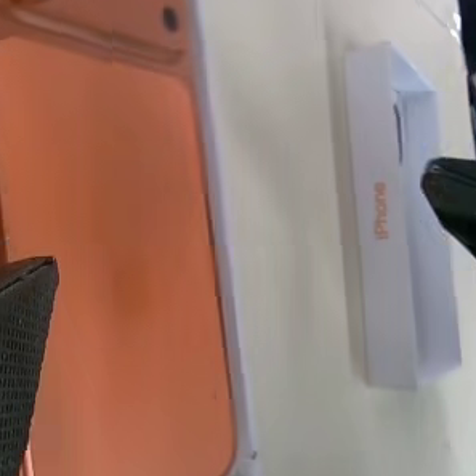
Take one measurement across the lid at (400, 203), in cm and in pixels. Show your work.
Physical span ≈ 19.6 cm
Edge pixels: (388, 43), (415, 388)
Span in the image = sqrt((415 - 388)^2 + (388 - 43)^2) = 346 px
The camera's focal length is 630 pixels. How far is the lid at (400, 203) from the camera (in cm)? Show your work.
Depth = focal length * physical span / span in the image = 630 * 19.6 / 346 = 35.7 cm
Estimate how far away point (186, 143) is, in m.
0.178
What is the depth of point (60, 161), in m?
0.131
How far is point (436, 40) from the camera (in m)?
0.591
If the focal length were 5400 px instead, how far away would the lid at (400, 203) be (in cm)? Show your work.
Depth = focal length * physical span / span in the image = 5400 * 19.6 / 346 = 305.9 cm
